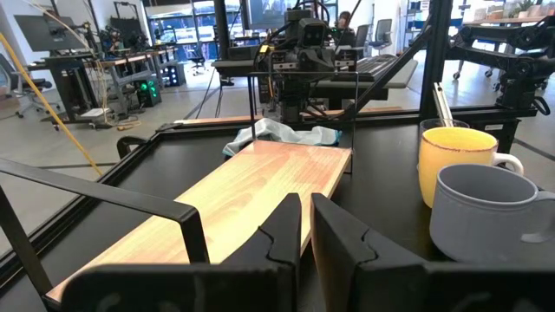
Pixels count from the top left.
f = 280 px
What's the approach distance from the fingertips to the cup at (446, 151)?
23.4 centimetres

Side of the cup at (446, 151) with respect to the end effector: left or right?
Right

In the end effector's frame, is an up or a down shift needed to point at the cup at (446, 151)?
Down

